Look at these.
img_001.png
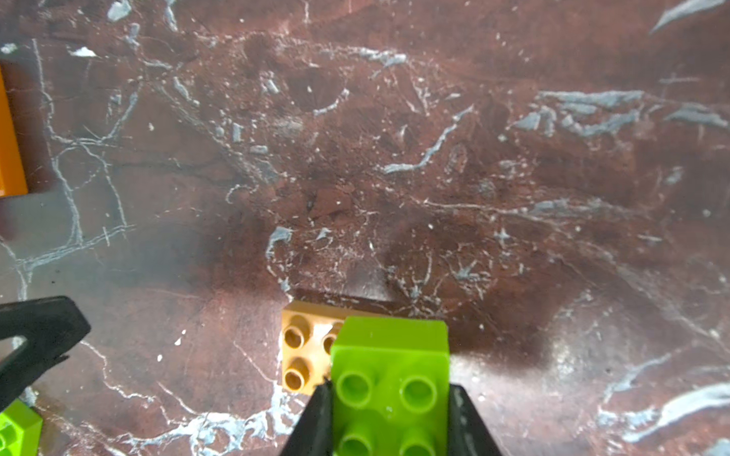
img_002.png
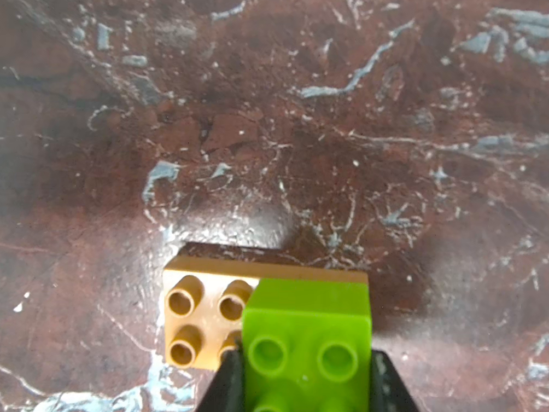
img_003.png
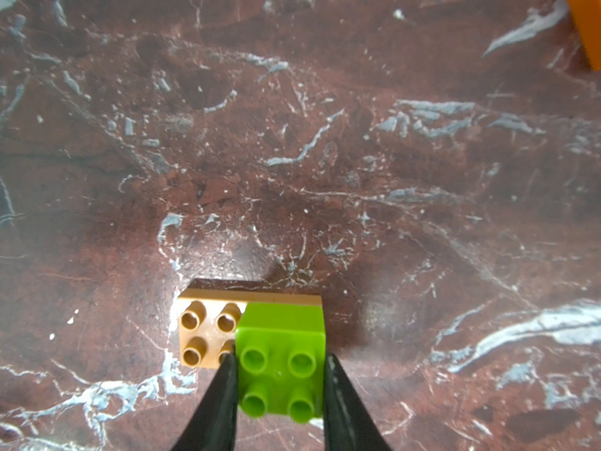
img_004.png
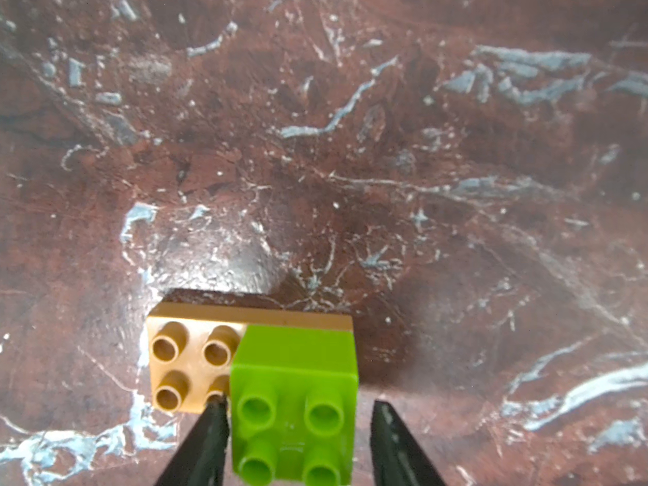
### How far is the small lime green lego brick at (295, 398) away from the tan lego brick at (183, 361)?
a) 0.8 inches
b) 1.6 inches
b

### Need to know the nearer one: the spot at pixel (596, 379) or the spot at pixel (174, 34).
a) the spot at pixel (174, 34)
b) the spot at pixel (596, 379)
a

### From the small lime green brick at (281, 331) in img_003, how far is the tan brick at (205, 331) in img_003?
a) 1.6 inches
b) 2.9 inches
a

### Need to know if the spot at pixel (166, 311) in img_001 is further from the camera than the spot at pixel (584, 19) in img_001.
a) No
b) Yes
b

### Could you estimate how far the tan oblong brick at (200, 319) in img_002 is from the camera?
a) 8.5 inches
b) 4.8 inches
b

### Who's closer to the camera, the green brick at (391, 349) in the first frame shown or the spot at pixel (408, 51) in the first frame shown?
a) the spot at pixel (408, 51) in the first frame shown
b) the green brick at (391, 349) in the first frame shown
b

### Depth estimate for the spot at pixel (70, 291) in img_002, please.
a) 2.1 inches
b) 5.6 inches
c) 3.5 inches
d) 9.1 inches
b

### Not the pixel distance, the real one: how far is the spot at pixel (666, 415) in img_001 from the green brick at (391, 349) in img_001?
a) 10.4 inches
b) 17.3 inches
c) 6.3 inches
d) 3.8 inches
d

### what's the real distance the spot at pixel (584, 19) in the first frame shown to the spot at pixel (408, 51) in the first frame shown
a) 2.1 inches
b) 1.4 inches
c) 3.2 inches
a

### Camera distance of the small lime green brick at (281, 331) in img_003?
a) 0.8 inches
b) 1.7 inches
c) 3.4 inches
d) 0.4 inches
c

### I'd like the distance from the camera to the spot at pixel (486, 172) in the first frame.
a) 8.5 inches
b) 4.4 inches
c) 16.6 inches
b

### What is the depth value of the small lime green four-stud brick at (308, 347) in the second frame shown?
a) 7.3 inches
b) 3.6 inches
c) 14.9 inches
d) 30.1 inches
b

